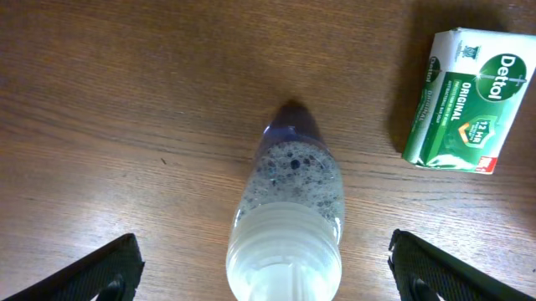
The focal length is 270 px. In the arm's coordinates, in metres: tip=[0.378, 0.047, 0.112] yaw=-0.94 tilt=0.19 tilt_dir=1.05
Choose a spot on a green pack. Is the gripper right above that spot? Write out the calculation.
Green pack: pixel (482, 61)
Going straight down, the gripper lands at: (266, 247)
Gap right in the image ≈ 0.120 m
Gap up in the image ≈ 0.067 m
Image right, in the arm's axes = (cos(yaw), sin(yaw)) = (cos(-0.94), sin(-0.94)) = (0.590, -0.808)
Image up, in the arm's axes = (-sin(yaw), cos(yaw)) = (0.808, 0.590)
Move = gap right * image right + gap up * image up = 0.120 * (0.590, -0.808) + 0.067 * (0.808, 0.590) = (0.125, -0.057) m
Target = tip + move = (0.378, 0.047) + (0.125, -0.057) = (0.503, -0.010) m
Length of the move = sqrt(0.125^2 + (-0.057)^2) = 0.137 m
Lined up (within 0.02 m)? 0.137 >= 0.02, so no
